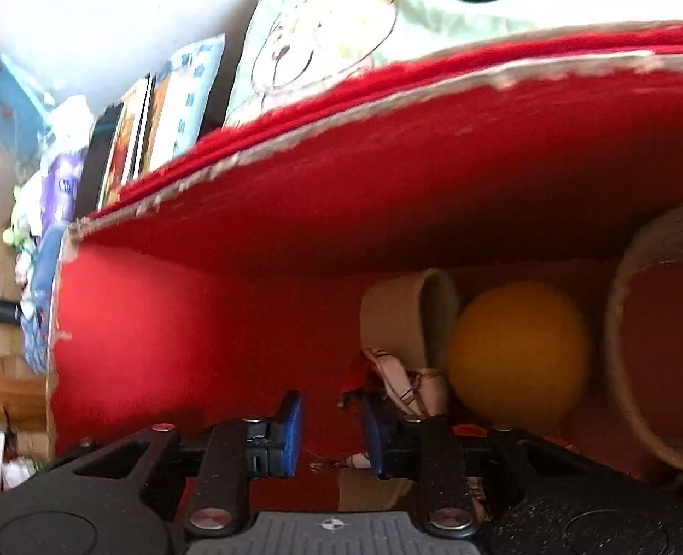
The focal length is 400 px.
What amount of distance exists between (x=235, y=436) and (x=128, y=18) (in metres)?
0.49

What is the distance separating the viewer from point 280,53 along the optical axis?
30.3 centimetres

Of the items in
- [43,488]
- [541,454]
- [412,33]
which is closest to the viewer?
[43,488]

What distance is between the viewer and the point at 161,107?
400mm

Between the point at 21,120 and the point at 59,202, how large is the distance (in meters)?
0.15

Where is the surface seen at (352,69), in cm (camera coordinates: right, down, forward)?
(0.9, -14.2, 25.2)

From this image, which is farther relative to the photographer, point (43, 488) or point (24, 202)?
point (24, 202)

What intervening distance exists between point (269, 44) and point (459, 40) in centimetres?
18.1

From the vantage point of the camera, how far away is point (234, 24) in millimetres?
392

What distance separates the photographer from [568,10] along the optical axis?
0.17m

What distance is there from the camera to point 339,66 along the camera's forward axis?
0.26m

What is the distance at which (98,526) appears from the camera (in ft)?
0.15

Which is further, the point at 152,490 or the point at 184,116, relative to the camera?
the point at 184,116

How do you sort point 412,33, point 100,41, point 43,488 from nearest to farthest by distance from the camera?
point 43,488 → point 412,33 → point 100,41

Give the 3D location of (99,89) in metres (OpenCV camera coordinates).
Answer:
(-0.337, -0.272, 0.456)

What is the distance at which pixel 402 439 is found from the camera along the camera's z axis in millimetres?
91

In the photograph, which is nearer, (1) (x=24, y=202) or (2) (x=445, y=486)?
(2) (x=445, y=486)

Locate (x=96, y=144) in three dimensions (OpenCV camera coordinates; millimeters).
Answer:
(-307, -173, 427)

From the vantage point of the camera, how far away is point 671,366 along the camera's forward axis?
11.5cm

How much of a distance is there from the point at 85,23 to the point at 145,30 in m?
0.08

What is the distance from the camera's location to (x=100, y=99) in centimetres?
47.2

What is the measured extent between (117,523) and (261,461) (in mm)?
42

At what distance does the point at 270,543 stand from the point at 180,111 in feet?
1.45
